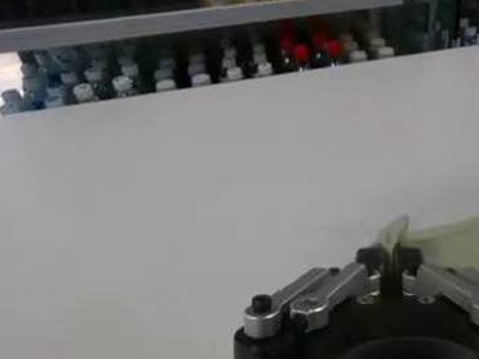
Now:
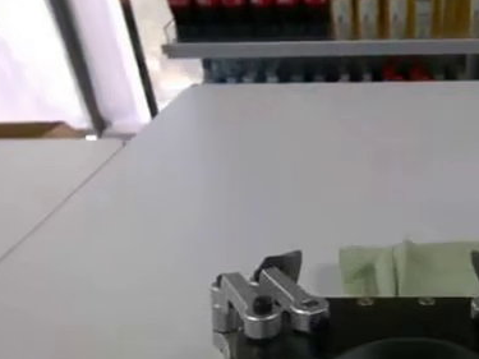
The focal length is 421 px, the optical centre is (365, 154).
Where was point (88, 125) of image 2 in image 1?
out of view
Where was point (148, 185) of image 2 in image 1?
out of view
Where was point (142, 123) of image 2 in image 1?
out of view
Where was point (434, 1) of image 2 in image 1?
out of view
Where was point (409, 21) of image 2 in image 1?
out of view
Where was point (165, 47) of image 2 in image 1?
out of view
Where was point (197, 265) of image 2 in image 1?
out of view
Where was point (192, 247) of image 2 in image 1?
out of view
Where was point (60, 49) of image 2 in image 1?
out of view
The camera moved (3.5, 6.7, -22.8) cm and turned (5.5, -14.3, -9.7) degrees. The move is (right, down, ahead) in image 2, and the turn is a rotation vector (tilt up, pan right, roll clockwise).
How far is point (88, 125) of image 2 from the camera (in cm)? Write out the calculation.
Match in image 1: out of view, so can't triangulate
Depth: about 193.0 cm
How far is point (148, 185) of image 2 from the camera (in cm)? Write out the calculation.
Match in image 1: out of view, so can't triangulate
Depth: about 42.2 cm
